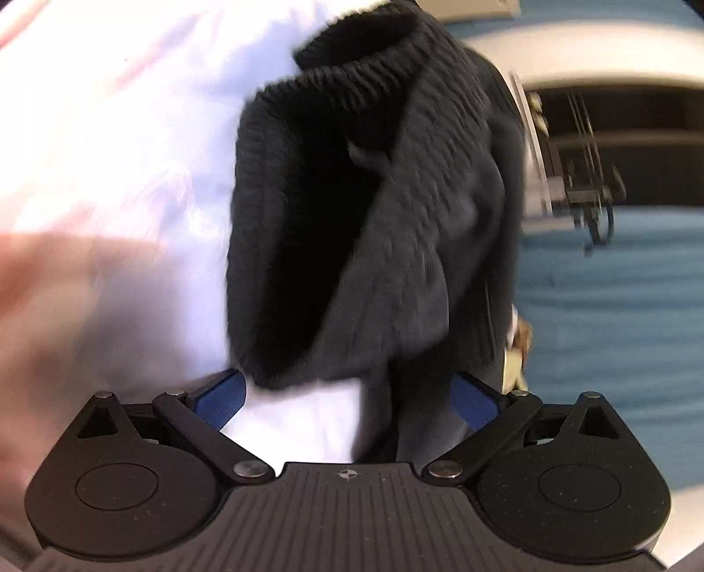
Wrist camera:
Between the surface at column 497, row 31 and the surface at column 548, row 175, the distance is 78 cm.
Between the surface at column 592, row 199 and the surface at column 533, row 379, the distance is 95 cm.
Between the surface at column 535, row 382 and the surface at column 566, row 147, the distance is 119 cm.
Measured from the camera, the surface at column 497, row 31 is 111 cm away.
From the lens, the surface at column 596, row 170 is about 119 cm away.
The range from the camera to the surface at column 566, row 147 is 125 cm.
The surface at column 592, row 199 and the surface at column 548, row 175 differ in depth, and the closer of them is the surface at column 592, row 199.
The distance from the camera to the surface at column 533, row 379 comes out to 146 cm.
